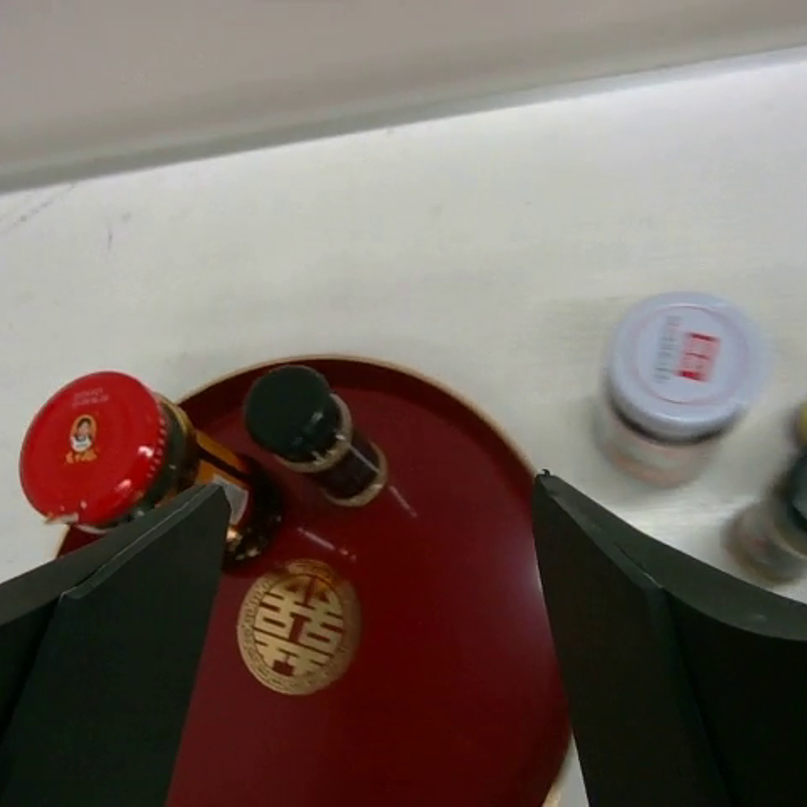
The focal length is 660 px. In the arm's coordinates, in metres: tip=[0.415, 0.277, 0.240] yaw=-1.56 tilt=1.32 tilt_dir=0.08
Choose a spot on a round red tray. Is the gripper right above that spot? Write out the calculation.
Round red tray: at (380, 668)
Going straight down, the gripper lands at: (494, 618)
Gap right in the image ≈ -0.060 m
Gap up in the image ≈ -0.022 m
Image right, in the arm's axes = (cos(yaw), sin(yaw)) = (cos(-1.56), sin(-1.56)) = (0.011, -1.000)
Image up, in the arm's axes = (-sin(yaw), cos(yaw)) = (1.000, 0.011)
Move = gap right · image right + gap up · image up = -0.060 · (0.011, -1.000) + (-0.022) · (1.000, 0.011) = (-0.023, 0.060) m
Goal = tip + move = (0.415, 0.277) + (-0.023, 0.060) = (0.392, 0.337) m
Length of the move = √((-0.023)² + 0.060²) = 0.064 m
Lined up (within 0.02 m)? 0.064 ≥ 0.02, so no
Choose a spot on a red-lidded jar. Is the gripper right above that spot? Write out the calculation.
Red-lidded jar: at (111, 449)
Going straight down, the gripper lands at: (494, 618)
Gap right in the image ≈ -0.131 m
Gap up in the image ≈ 0.052 m
Image right, in the arm's axes = (cos(yaw), sin(yaw)) = (cos(-1.56), sin(-1.56)) = (0.011, -1.000)
Image up, in the arm's axes = (-sin(yaw), cos(yaw)) = (1.000, 0.011)
Move = gap right · image right + gap up · image up = -0.131 · (0.011, -1.000) + 0.052 · (1.000, 0.011) = (0.051, 0.132) m
Goal = tip + move = (0.415, 0.277) + (0.051, 0.132) = (0.466, 0.409) m
Length of the move = √(0.051² + 0.132²) = 0.142 m
Lined up (within 0.02 m)? 0.142 ≥ 0.02, so no
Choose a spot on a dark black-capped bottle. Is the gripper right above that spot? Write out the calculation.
Dark black-capped bottle: at (293, 412)
Going straight down, the gripper lands at: (494, 618)
Gap right in the image ≈ -0.067 m
Gap up in the image ≈ 0.074 m
Image right, in the arm's axes = (cos(yaw), sin(yaw)) = (cos(-1.56), sin(-1.56)) = (0.011, -1.000)
Image up, in the arm's axes = (-sin(yaw), cos(yaw)) = (1.000, 0.011)
Move = gap right · image right + gap up · image up = -0.067 · (0.011, -1.000) + 0.074 · (1.000, 0.011) = (0.073, 0.068) m
Goal = tip + move = (0.415, 0.277) + (0.073, 0.068) = (0.488, 0.345) m
Length of the move = √(0.073² + 0.068²) = 0.100 m
Lined up (within 0.02 m)? 0.100 ≥ 0.02, so no
